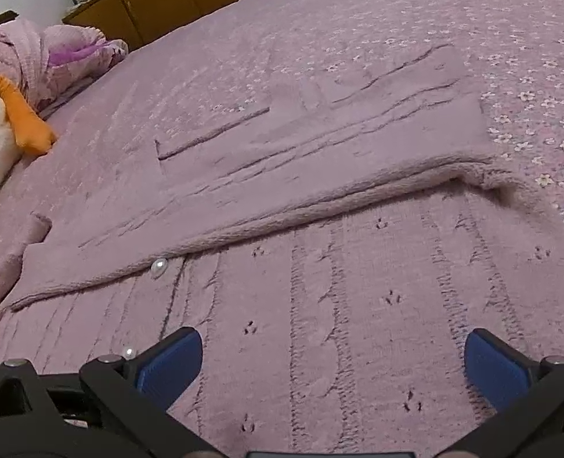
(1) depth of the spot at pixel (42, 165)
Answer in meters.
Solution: 0.745
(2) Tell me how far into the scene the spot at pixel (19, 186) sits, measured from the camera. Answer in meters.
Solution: 0.728
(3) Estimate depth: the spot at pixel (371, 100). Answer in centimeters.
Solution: 33.5
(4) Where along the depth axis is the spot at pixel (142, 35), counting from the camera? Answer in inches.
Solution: 88.7
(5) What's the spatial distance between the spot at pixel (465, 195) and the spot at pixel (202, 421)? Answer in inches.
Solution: 6.8
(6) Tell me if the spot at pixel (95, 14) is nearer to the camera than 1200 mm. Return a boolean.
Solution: False
